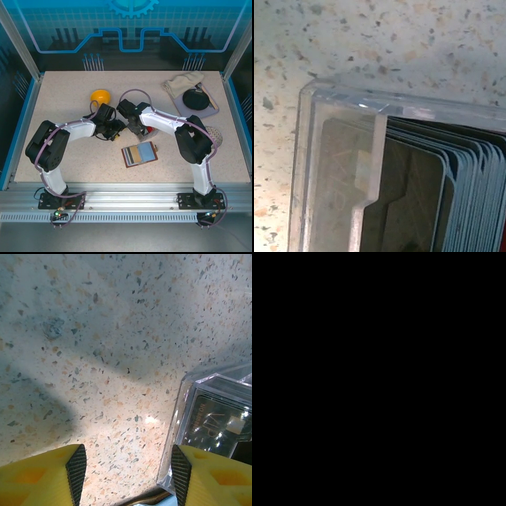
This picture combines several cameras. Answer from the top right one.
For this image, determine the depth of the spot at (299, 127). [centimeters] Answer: 12.5 cm
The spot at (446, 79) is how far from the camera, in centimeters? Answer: 13.3 cm
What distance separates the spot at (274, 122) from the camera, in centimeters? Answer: 12.3 cm
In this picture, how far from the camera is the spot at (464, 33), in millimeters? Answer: 132 mm
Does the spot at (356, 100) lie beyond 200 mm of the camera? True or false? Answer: false
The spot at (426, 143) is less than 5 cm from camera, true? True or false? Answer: false
